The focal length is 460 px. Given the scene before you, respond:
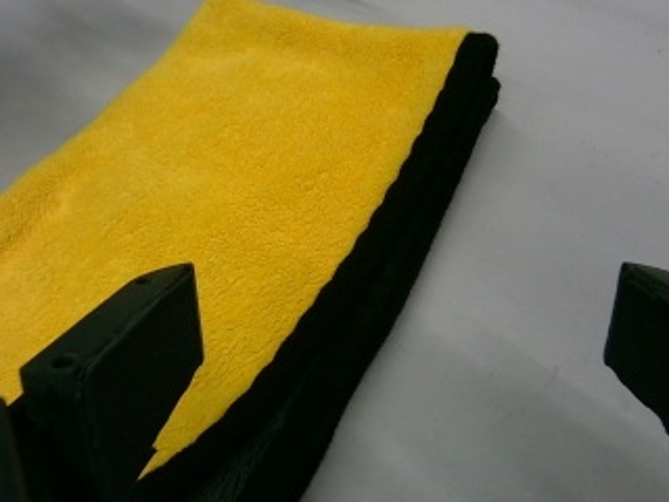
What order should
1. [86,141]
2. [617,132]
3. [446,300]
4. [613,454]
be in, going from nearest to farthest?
1. [613,454]
2. [446,300]
3. [617,132]
4. [86,141]

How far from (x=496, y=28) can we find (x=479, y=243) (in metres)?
0.12

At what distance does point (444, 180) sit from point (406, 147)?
0.056ft

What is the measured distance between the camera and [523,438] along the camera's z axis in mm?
115

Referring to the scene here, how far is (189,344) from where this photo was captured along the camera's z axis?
0.09m

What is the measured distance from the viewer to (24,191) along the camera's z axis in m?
0.17

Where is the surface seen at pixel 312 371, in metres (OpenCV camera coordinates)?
(-0.006, 0.033, 0.126)

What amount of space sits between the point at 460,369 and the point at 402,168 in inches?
2.60

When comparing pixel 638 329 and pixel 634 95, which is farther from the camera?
pixel 634 95

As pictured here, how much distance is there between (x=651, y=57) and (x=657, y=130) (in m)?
0.04

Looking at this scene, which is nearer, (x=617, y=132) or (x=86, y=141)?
(x=617, y=132)

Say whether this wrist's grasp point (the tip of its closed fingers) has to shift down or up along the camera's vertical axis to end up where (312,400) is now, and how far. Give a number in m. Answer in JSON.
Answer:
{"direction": "down", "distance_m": 0.034}

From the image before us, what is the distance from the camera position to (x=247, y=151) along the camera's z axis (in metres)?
0.17

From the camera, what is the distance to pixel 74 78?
0.24m

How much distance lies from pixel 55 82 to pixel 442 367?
245 millimetres

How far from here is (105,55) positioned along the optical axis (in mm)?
253

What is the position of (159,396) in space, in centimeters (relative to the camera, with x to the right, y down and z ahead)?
(-2.9, 2.4, 7.7)

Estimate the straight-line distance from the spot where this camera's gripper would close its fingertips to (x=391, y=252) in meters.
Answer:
0.03

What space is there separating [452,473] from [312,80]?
0.15 meters

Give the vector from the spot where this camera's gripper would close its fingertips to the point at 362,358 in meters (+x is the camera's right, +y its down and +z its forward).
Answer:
(-0.007, 0.025, 0.020)

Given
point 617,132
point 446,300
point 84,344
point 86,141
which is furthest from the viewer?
point 86,141

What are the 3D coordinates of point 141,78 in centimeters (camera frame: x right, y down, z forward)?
(-8.6, -7.7, 20.6)

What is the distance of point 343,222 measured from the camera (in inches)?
5.73

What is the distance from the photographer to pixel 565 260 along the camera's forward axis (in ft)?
0.46

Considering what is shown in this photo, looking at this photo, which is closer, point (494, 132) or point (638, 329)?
point (638, 329)

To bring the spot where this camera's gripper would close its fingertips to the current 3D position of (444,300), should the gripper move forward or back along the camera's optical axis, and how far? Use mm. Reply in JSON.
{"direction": "forward", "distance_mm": 29}

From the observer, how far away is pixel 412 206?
0.14 meters
